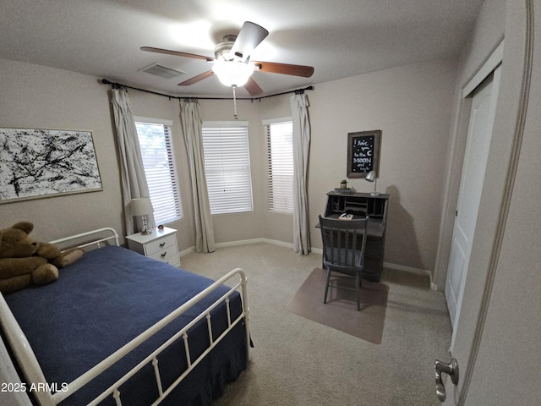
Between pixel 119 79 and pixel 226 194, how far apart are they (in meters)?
2.05

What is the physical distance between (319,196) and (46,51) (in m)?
3.22

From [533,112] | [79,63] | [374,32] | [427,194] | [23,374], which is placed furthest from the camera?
[427,194]

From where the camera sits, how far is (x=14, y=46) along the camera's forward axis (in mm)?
1710

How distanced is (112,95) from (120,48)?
3.07 ft

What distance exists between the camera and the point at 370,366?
5.32 feet

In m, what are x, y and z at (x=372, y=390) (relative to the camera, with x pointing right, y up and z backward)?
(0.68, -1.26, -1.46)

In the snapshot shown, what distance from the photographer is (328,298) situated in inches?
94.0

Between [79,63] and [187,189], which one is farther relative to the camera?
[187,189]

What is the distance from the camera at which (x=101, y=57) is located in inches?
78.1

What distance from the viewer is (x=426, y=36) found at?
5.96 feet

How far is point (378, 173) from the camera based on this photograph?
2.79m

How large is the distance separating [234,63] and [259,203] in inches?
101

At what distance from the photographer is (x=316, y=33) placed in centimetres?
173

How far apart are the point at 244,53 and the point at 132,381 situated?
78.9 inches

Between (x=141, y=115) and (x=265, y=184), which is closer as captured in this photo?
(x=141, y=115)

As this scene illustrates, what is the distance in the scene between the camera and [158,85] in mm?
2861

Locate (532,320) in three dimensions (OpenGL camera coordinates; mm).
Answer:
(368, -164, -306)

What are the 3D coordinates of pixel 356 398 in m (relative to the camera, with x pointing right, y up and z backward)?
(0.56, -1.28, -1.42)

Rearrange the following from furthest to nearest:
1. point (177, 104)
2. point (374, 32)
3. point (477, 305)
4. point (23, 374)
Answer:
1. point (177, 104)
2. point (374, 32)
3. point (23, 374)
4. point (477, 305)

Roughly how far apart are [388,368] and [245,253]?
2408mm

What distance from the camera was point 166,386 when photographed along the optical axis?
1122mm
